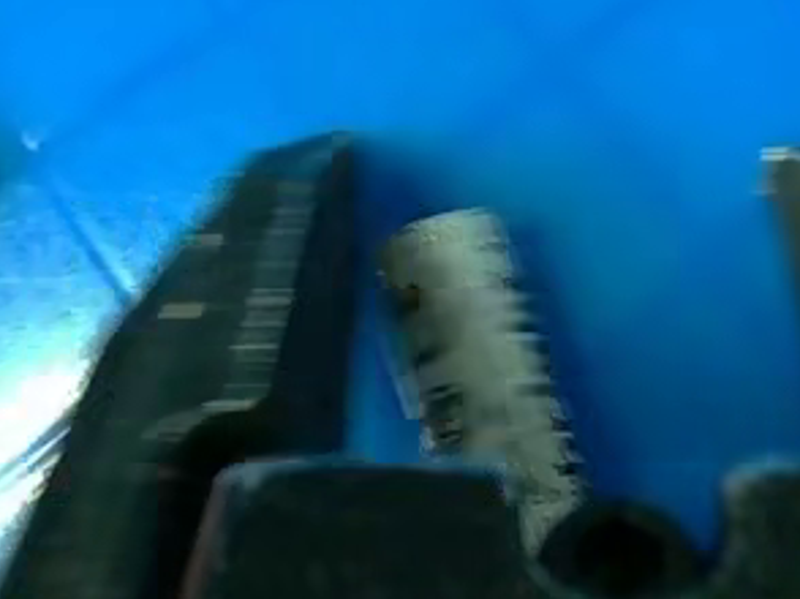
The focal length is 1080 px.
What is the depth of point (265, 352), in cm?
7.0
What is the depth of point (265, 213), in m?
0.095
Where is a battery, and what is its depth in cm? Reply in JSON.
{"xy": [485, 396], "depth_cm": 9.4}
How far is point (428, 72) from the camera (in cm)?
10.8
